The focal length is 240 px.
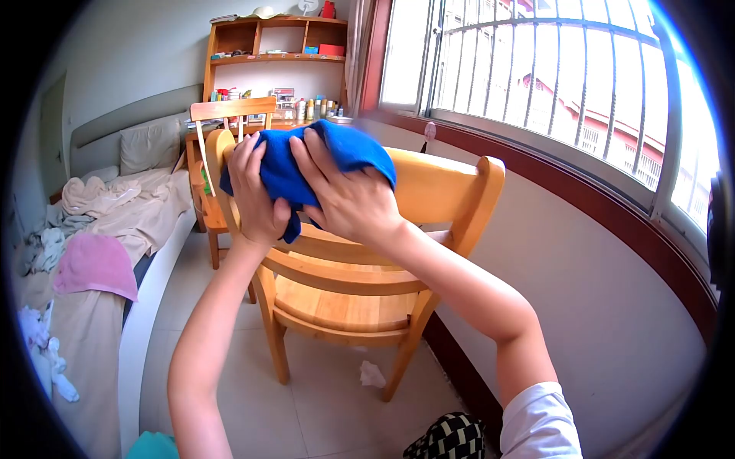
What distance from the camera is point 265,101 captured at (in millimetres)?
1130

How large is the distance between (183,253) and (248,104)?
966mm

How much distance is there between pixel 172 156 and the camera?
130.3 centimetres

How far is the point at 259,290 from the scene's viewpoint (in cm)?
51.2

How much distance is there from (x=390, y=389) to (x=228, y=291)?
2.175ft

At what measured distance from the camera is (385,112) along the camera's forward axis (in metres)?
1.427

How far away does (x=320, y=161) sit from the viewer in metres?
0.225

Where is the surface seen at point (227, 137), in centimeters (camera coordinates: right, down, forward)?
(-20.8, -13.7, 28.5)

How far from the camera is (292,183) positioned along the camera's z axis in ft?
0.768

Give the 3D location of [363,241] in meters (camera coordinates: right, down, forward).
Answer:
(-0.006, 0.012, 0.265)

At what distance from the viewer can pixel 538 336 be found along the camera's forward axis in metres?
0.233

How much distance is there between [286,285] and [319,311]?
0.419ft

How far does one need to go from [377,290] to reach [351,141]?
306 millimetres

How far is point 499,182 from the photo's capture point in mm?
262

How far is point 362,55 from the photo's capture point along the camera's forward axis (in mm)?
1409

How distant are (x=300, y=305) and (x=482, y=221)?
0.474 meters

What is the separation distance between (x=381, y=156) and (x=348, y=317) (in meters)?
0.451

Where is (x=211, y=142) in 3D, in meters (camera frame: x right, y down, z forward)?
(-0.223, -0.124, 0.264)
